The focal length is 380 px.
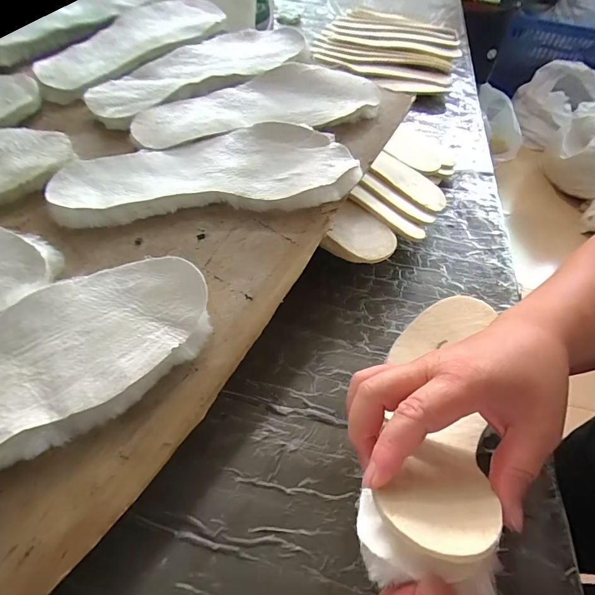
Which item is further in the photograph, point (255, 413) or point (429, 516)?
point (255, 413)

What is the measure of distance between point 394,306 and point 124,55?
413 millimetres

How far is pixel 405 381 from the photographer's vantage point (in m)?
0.213

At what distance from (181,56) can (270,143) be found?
16.5 cm

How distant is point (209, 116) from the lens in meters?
0.381

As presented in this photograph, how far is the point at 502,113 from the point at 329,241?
7.455 feet

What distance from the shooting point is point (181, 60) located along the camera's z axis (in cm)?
42.1

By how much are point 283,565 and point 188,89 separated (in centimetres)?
43.3

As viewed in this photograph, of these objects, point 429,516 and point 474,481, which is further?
point 474,481

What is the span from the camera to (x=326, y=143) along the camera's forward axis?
0.386 meters

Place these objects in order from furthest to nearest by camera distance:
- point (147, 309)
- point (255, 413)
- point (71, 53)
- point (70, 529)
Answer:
point (71, 53)
point (255, 413)
point (147, 309)
point (70, 529)

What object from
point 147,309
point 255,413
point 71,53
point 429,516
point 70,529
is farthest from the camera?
point 71,53

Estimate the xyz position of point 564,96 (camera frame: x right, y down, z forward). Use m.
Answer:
(1.518, -1.142, 2.177)

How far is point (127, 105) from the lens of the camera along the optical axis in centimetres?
38.1

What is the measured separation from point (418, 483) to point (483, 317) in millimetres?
210

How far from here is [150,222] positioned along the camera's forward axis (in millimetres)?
325

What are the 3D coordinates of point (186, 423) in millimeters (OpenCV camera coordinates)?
(-73, 83, 252)

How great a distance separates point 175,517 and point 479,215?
489mm

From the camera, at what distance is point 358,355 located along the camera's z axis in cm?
35.9

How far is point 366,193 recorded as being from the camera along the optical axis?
42.0 centimetres

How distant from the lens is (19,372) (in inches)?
9.28

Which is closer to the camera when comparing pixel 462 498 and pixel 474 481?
pixel 462 498

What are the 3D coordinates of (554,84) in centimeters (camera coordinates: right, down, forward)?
(151.1, -125.2, 224.7)
